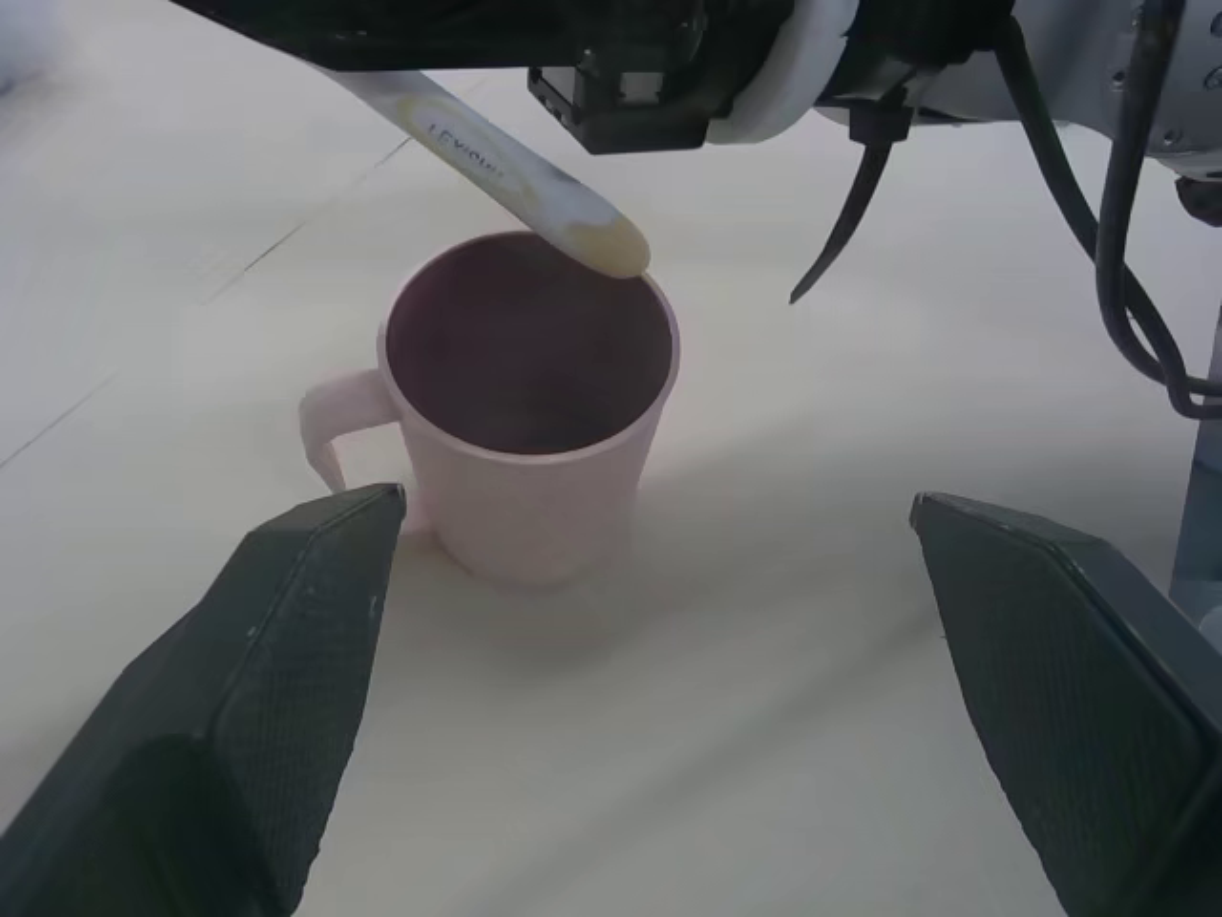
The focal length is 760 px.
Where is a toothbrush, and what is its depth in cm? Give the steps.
Pixel: (506, 170)
Edges: (475, 182), (507, 134)
Size in pixels = sqrt((507 - 475)**2 + (182 - 134)**2) = 58 px
Physical size ~ 1.1 cm
Depth = focal length * physical size / size in pixels = 760 * 1.1 / 58 = 14.4 cm
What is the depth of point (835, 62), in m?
0.140
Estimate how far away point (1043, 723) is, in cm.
7.3
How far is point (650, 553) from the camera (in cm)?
27.0
